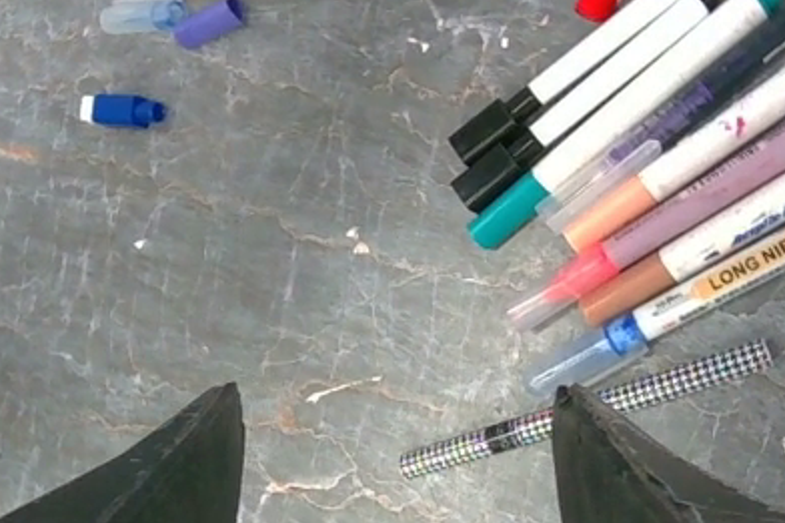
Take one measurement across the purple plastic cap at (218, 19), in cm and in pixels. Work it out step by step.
Physical span ~ 3.2 cm
Endpoints: (177, 39), (246, 6)
Span in the image = sqrt((246 - 177)**2 + (39 - 6)**2) = 76 px
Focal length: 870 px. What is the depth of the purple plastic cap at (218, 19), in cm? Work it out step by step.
Distance from the camera = focal length * physical span / span in the image = 870 * 3.2 / 76 = 36.6 cm
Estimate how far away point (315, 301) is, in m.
0.34
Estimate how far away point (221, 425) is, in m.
0.13
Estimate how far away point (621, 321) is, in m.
0.28
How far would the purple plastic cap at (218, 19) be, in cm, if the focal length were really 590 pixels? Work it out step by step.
Distance from the camera = focal length * physical span / span in the image = 590 * 3.2 / 76 = 24.8 cm
